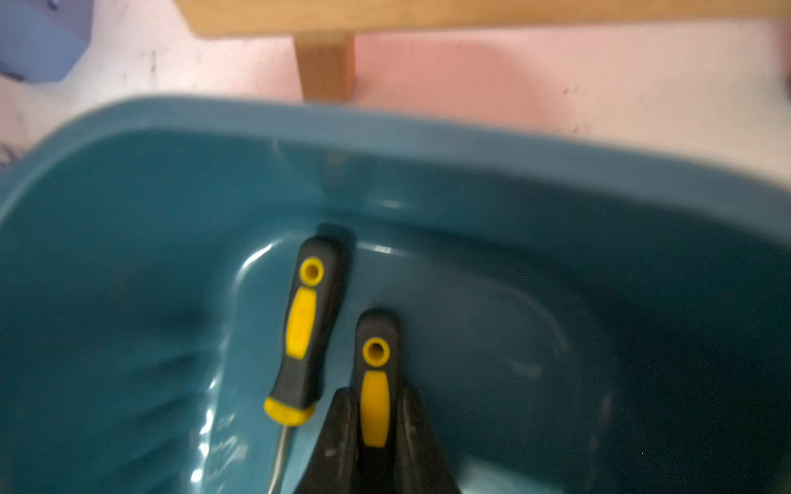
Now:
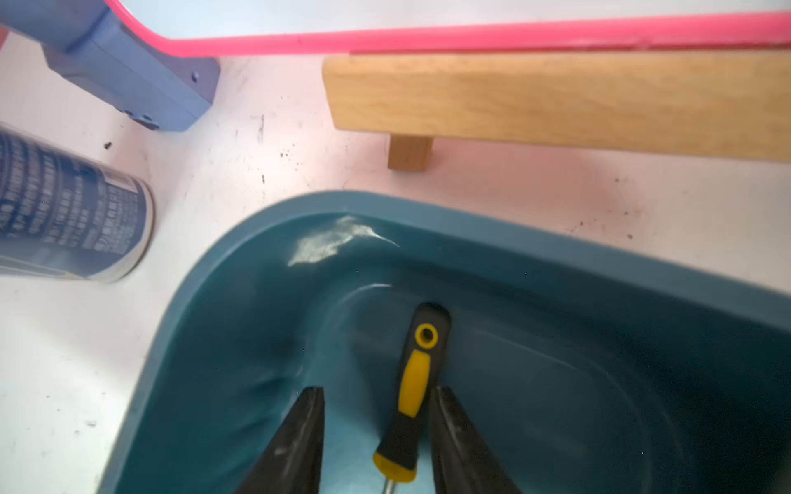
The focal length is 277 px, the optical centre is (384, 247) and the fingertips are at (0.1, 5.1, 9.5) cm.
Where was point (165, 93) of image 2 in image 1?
[19, 29]
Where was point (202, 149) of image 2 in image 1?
[85, 100]
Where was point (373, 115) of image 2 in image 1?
[237, 9]
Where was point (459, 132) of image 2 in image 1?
[346, 21]
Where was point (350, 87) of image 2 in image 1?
out of view
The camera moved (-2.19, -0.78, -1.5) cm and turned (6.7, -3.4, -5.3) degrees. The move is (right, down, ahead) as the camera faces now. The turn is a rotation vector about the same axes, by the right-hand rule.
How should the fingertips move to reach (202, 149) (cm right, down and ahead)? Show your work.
Same point in image 1: (85, 100)
Lens distortion: small
Corrected for the turn = (85, 100) rotated by (-6.7, 3.4, 5.3) degrees = (145, 123)
Disparity in x = 145 - 202 = -57 px
Pixels from centre = 145 - 384 = -239 px
Depth = (focal length * move right - pixels from centre * move ahead) / disparity = (277 * (-2.19) - (-239) * (-1.5)) / (-57) = (-606.63 - 358.5) / (-57) = -965.13 / (-57) = 16.9 cm
Right of the camera ≈ -11.1 cm
Down from the camera ≈ -5.6 cm
From the fingertips = (right, down, depth) - fingertips = (-11.1, -5.6, 16.9) - (0.1, 5.1, 9.5) = (-11.2, -10.7, 7.4) cm
Between the fingers? no
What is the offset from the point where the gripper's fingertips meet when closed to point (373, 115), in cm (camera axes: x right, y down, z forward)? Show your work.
Same point in image 1: (237, 9)
Lens distortion: small
Corrected for the turn = (237, 9) rotated by (-6.7, 3.4, 5.3) degrees = (287, 55)
Disparity in x = 287 - 373 = -86 px
Pixels from centre = 287 - 384 = -97 px
Depth = (focal length * move right - pixels from centre * move ahead) / disparity = (277 * (-2.19) - (-97) * (-1.5)) / (-86) = (-606.63 - 145.5) / (-86) = -752.13 / (-86) = 8.7 cm
Right of the camera ≈ -0.4 cm
Down from the camera ≈ -3.9 cm
From the fingertips = (right, down, depth) - fingertips = (-0.4, -3.9, 8.7) - (0.1, 5.1, 9.5) = (-0.5, -9.0, -0.8) cm
Between the fingers? no
